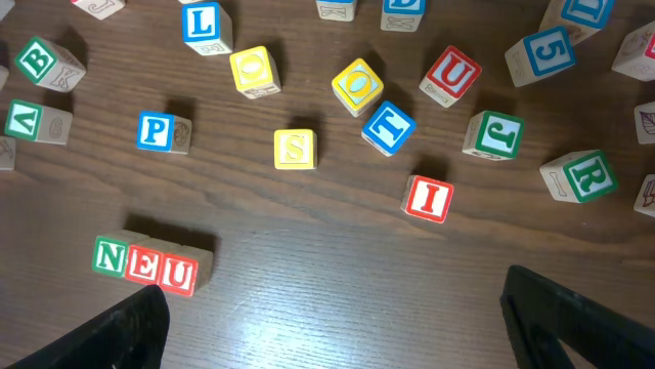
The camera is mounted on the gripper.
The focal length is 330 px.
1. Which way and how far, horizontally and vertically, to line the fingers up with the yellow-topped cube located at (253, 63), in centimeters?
You'd go 5.6 centimetres to the left and 4.9 centimetres up.
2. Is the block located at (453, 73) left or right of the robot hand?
Should be right.
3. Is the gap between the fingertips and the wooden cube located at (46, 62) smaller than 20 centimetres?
no
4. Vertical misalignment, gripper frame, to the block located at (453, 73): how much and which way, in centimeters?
It's 4.4 centimetres up.
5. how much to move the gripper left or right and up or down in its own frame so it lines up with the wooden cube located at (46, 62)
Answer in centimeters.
The sideways and vertical offset from the gripper's axis to the wooden cube located at (46, 62) is 23.3 centimetres to the left and 4.9 centimetres up.
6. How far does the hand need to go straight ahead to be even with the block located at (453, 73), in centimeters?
Around 18.2 centimetres to go.
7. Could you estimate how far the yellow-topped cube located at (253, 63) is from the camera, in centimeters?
The yellow-topped cube located at (253, 63) sits about 25.6 centimetres away.
